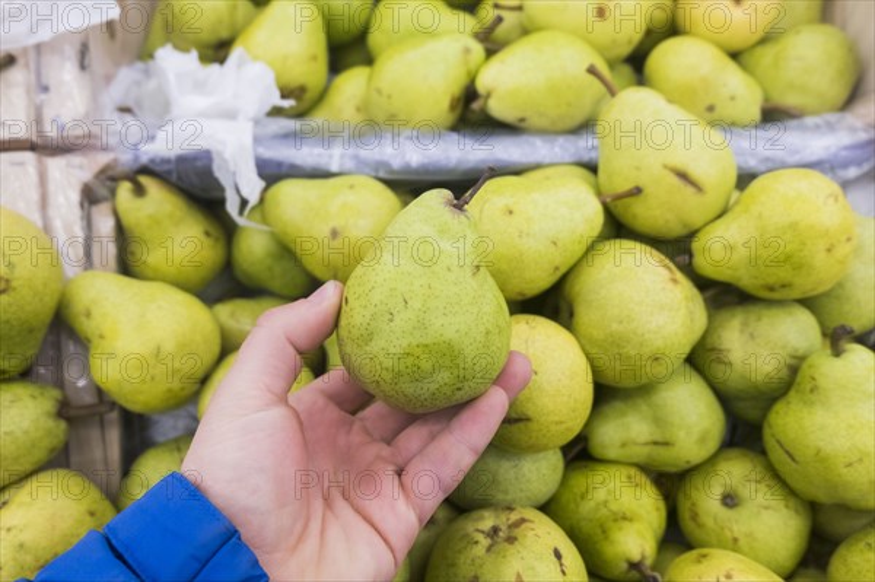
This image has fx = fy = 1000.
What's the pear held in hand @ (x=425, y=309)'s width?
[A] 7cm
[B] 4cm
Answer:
[A]
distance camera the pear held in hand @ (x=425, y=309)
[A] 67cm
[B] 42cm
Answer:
[B]
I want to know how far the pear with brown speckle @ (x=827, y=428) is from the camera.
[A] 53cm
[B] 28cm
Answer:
[A]
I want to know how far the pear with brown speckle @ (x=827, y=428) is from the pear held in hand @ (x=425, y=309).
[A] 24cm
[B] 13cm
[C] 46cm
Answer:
[A]
